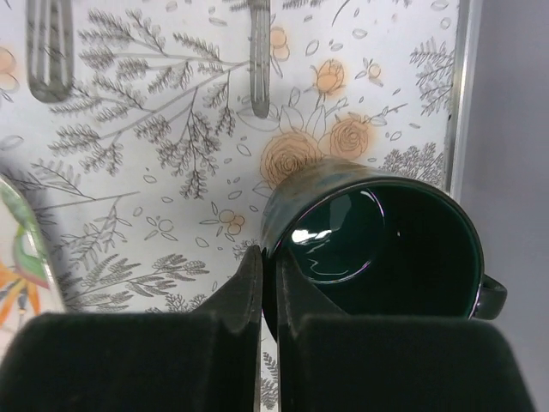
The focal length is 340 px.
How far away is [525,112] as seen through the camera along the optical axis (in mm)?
226

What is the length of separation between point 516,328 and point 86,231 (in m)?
0.307

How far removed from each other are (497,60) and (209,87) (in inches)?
8.09

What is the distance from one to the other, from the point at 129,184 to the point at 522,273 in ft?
0.899

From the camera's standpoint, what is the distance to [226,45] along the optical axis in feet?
0.600

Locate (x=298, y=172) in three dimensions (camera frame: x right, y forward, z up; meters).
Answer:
(0.015, 0.205, 0.022)

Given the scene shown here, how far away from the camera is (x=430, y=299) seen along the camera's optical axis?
0.551ft

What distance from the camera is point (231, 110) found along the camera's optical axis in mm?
193

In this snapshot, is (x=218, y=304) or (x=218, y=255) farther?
(x=218, y=255)

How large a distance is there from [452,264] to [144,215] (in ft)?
0.544

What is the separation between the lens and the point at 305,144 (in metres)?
0.209

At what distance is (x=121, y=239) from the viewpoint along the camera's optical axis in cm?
19.7

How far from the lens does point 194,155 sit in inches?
7.66

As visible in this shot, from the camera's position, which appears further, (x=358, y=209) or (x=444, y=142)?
(x=444, y=142)

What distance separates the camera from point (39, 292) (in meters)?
0.189

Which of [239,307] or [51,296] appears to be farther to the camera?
[51,296]

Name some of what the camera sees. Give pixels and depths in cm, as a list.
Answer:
- dark green mug [377,249]: 20.6 cm

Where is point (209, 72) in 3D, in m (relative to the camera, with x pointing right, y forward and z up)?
(-0.036, 0.185, 0.075)
